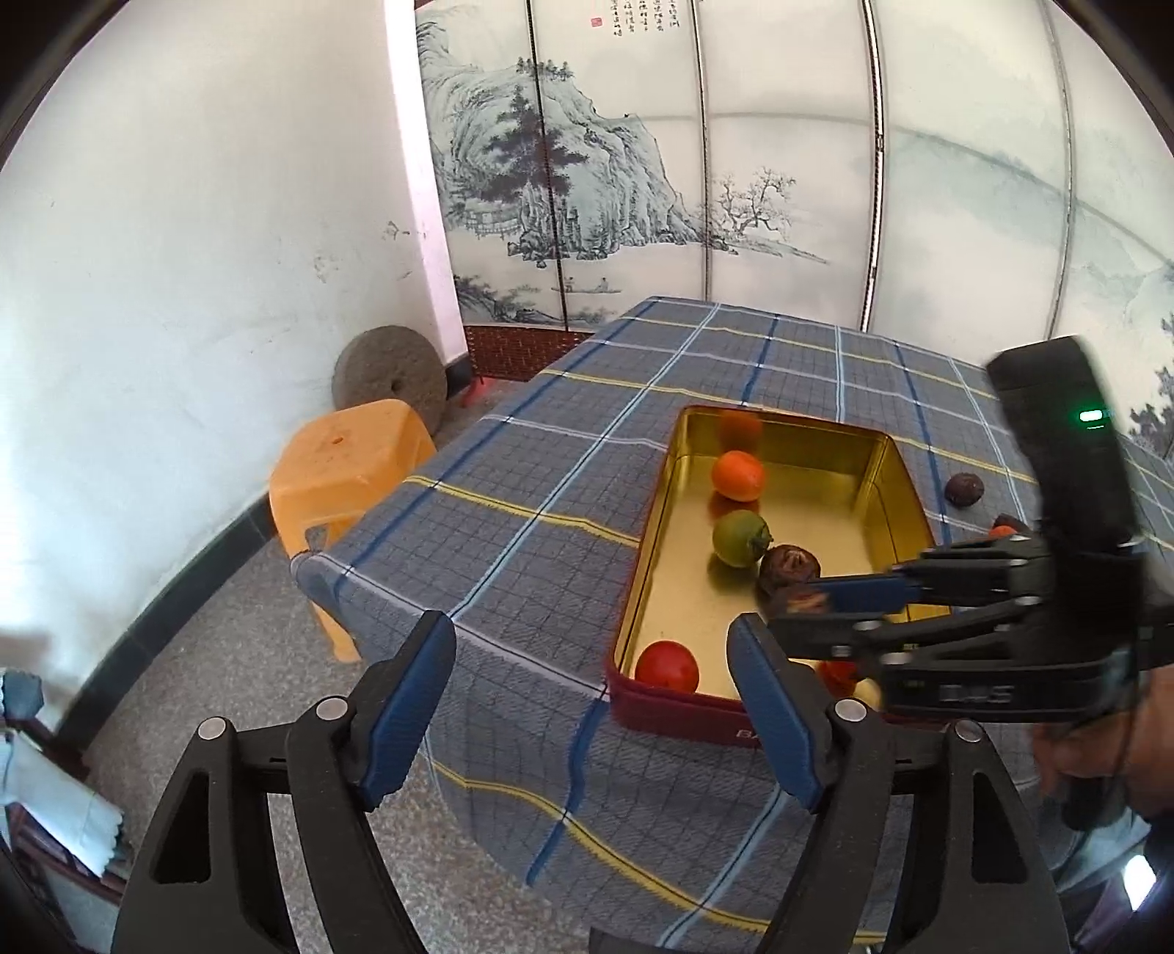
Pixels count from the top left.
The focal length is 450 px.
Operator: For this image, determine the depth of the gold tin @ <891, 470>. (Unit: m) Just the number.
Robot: 0.286
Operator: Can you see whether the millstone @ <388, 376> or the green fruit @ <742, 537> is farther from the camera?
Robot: millstone
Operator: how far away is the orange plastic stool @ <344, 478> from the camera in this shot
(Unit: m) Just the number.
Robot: 0.681
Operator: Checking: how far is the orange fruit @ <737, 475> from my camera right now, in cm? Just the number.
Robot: 30.5
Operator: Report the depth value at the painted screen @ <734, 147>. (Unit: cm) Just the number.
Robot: 85.3
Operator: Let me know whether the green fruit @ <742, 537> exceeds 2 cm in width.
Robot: Yes
